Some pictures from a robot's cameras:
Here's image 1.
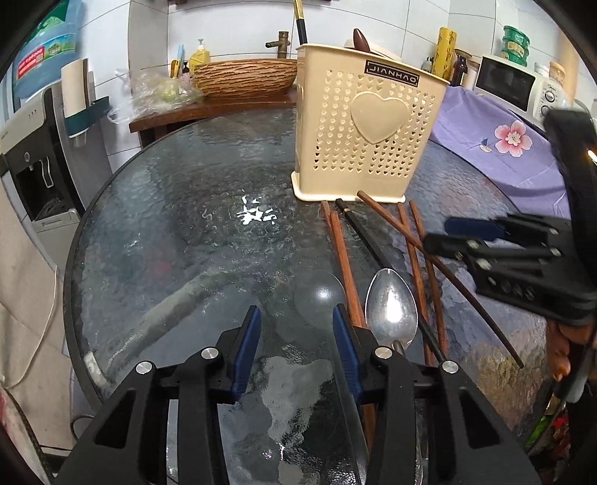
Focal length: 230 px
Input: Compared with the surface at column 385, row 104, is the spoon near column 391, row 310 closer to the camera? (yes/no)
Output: Yes
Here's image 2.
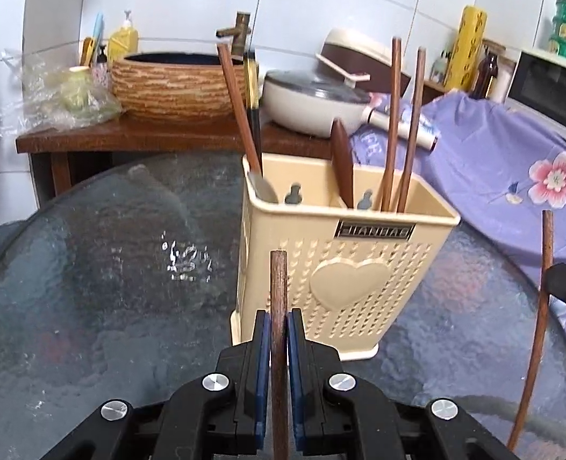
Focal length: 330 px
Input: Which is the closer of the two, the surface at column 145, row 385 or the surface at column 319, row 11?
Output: The surface at column 145, row 385
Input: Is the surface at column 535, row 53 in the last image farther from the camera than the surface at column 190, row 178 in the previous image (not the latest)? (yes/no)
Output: Yes
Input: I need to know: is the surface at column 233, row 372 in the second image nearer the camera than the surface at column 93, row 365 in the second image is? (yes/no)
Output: Yes
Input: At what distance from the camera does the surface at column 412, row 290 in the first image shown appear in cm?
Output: 16.6 cm
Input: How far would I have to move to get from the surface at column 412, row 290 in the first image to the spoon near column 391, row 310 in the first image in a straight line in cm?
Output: 4.6 cm
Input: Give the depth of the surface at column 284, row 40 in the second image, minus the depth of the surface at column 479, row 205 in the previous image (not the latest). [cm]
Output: 71.2 cm
